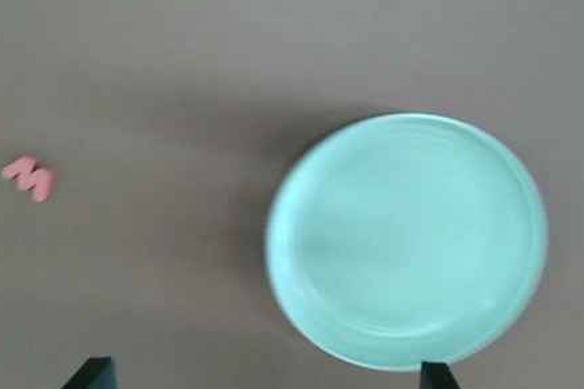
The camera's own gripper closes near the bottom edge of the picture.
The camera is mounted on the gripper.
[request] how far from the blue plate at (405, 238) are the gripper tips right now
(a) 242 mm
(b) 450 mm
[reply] (a)
